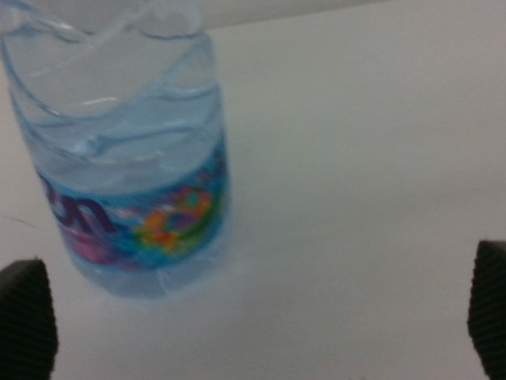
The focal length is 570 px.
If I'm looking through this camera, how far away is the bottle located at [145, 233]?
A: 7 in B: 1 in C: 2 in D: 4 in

A

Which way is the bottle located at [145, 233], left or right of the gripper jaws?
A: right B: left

B

